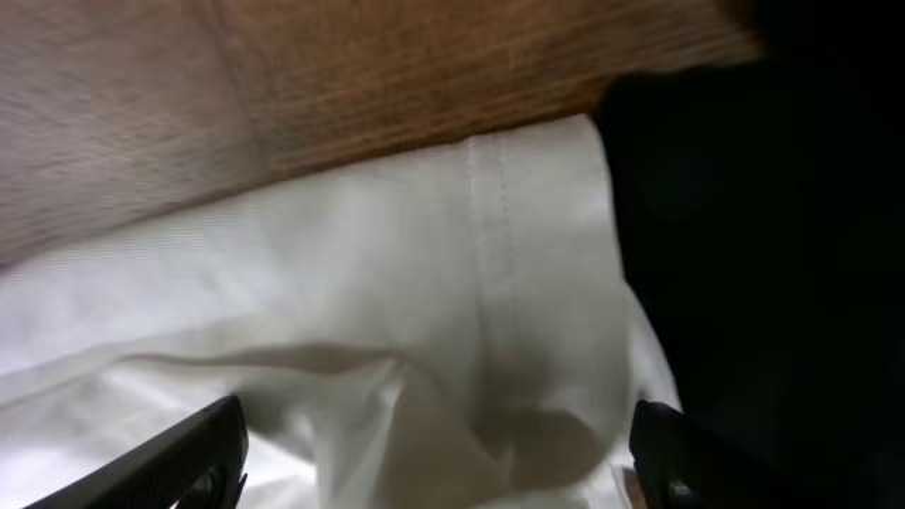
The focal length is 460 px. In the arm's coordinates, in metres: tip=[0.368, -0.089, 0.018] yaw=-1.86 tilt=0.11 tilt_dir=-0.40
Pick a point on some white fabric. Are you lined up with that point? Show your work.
White fabric: pixel (390, 296)
Where the gripper would land: (447, 377)
Error right in the picture ≈ -0.014 m
Error up in the picture ≈ 0.019 m
Picture right, in the arm's axes = (cos(yaw), sin(yaw)) = (cos(-1.86), sin(-1.86)) = (-0.285, -0.958)
Picture up, in the arm's axes = (-sin(yaw), cos(yaw)) = (0.958, -0.285)
Move = error right * picture right + error up * picture up = -0.014 * (-0.285, -0.958) + 0.019 * (0.958, -0.285) = (0.022, 0.008) m
Goal = tip + move = (0.368, -0.089) + (0.022, 0.008) = (0.390, -0.081) m
Length of the move = sqrt(0.022^2 + 0.008^2) = 0.023 m
Lined up (within 0.02 m)? 0.023 >= 0.02, so no
